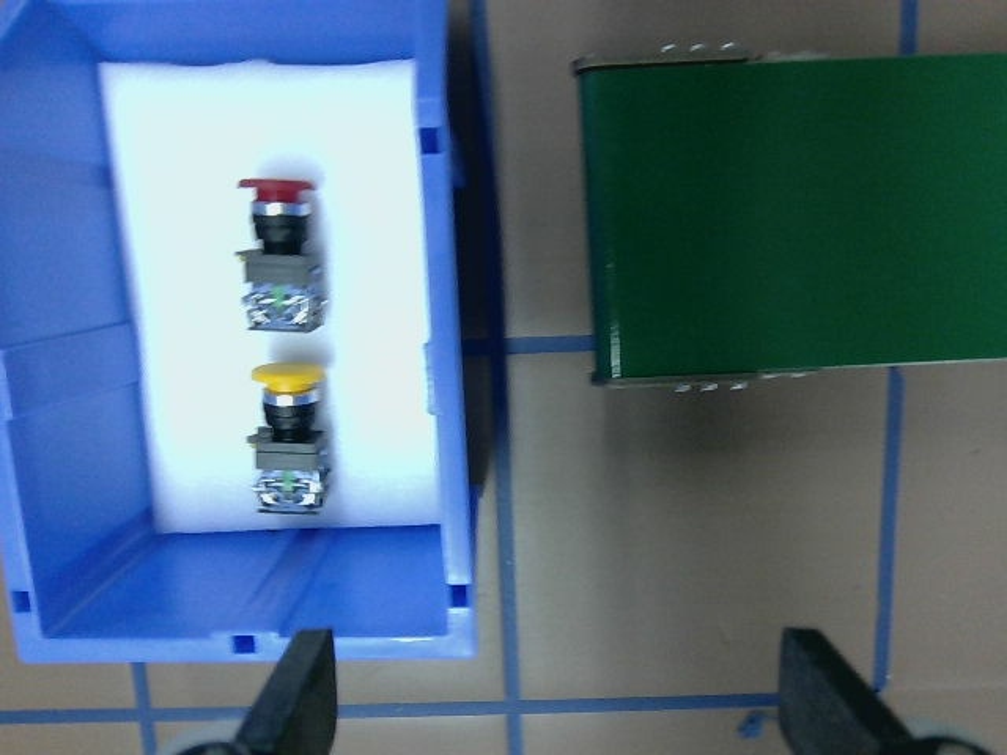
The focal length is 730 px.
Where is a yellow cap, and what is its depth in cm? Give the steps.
Location: (280, 376)
Opposite edges: (252, 377), (323, 377)
Span in pixels = 323 − 252 = 71 px
True span ≈ 3.6 cm
Depth = focal length × true span / span in pixels = 730 × 3.6 / 71 = 37.0 cm
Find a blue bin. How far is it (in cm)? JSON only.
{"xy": [106, 589], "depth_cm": 36.2}
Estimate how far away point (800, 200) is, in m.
0.357
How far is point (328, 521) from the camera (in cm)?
41.8
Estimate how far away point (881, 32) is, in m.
0.408
